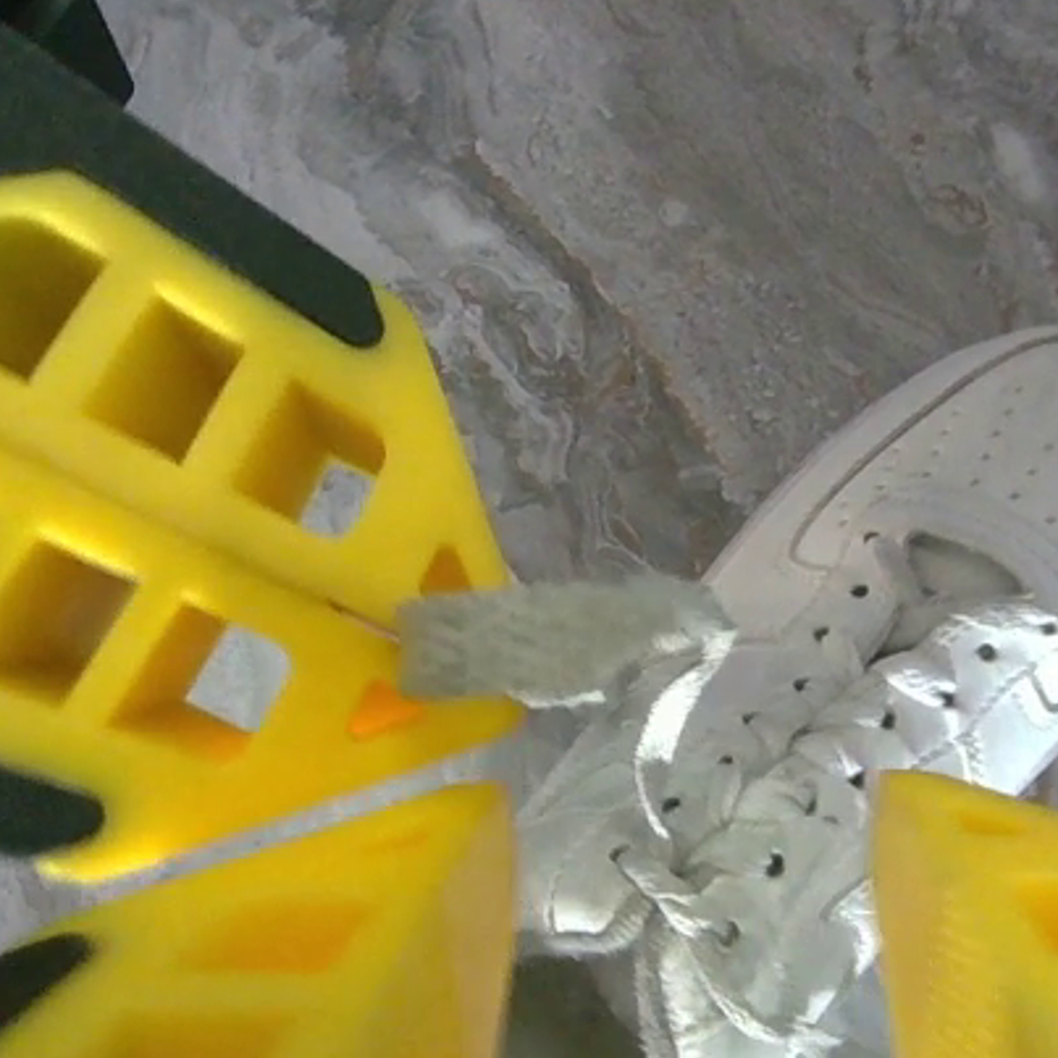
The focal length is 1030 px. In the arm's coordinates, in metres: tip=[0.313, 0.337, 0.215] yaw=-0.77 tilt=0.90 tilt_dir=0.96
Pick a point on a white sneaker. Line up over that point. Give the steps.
White sneaker: pixel (938, 597)
Where the gripper would land: (806, 871)
Error right in the image ≈ 0.030 m
Error up in the image ≈ 0.054 m
Image right, in the arm's axes = (cos(yaw), sin(yaw)) = (cos(-0.77), sin(-0.77)) = (0.718, -0.696)
Image up, in the arm's axes = (-sin(yaw), cos(yaw)) = (0.696, 0.718)
Move = error right · image right + error up · image up = 0.030 · (0.718, -0.696) + 0.054 · (0.696, 0.718) = (0.059, 0.018) m
Goal = tip + move = (0.313, 0.337) + (0.059, 0.018) = (0.372, 0.355) m
Distance to move = √(0.059² + 0.018²) = 0.062 m
Lined up before moving (within 0.02 m)? 0.062 ≥ 0.02, so no
